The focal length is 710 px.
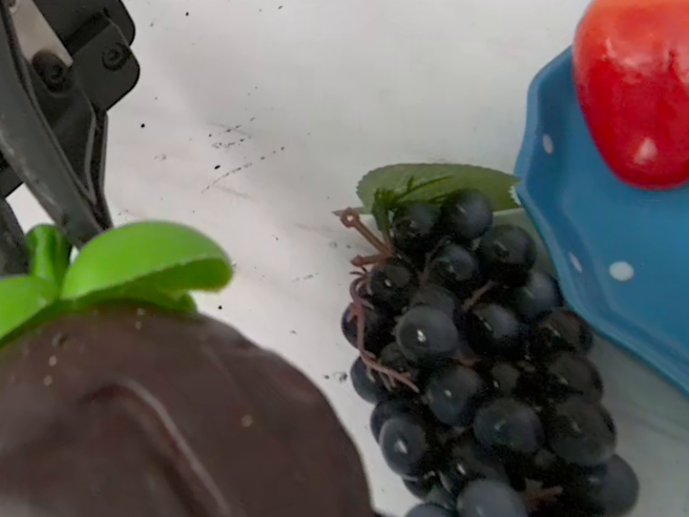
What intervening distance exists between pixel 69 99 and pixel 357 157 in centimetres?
22.0

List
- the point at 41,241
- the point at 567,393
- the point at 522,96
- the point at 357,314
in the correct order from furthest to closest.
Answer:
1. the point at 522,96
2. the point at 357,314
3. the point at 567,393
4. the point at 41,241

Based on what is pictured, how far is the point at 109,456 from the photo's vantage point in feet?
0.239

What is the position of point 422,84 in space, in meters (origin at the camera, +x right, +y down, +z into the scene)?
(0.035, -0.082, 0.372)

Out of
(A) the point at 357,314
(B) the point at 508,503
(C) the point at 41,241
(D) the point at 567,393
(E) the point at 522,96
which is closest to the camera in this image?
(C) the point at 41,241

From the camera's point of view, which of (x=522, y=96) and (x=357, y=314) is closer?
(x=357, y=314)

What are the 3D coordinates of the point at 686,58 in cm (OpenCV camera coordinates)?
(11.0, -6.6, 27.9)

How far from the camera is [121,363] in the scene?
77 millimetres

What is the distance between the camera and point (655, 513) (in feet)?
0.889

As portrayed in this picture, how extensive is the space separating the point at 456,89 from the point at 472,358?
141 mm

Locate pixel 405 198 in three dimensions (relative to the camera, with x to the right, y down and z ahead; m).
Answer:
(0.020, -0.023, 0.289)

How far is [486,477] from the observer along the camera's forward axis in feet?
0.805

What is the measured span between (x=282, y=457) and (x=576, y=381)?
187 mm

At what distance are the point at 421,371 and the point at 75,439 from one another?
197 millimetres

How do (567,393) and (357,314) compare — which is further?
(357,314)

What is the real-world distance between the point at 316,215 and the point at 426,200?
7.4cm

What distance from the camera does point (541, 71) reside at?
32.6 centimetres

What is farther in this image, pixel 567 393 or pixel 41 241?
pixel 567 393

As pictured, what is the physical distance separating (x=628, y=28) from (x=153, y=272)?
0.822 ft

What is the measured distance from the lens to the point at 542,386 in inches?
10.15

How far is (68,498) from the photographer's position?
0.070m

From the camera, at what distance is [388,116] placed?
367 mm

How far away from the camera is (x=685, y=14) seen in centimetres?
28.1
